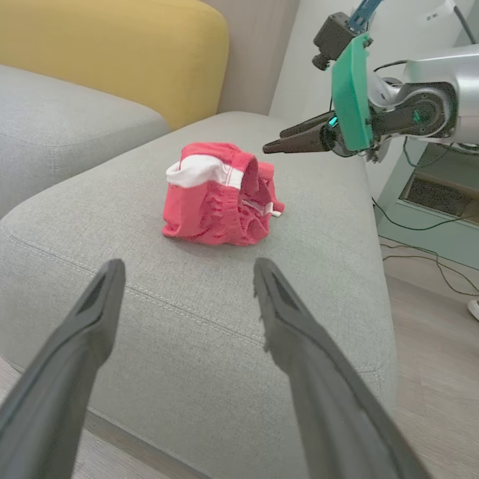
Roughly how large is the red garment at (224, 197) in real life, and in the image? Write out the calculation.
Actual size ≈ 11.6 cm
Opposite edges: (221, 243), (228, 144)
Size in pixels = √((228 - 221)² + (243 - 144)²) = 99 px
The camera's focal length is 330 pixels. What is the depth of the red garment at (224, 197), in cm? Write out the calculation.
Distance = focal length · actual size / size in pixels = 330 · 11.6 / 99 = 38.7 cm
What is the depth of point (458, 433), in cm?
62.9
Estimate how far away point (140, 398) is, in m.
0.388
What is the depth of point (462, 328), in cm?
91.4
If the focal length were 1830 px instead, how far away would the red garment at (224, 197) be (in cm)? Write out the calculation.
Distance = focal length · actual size / size in pixels = 1830 · 11.6 / 99 = 214.4 cm
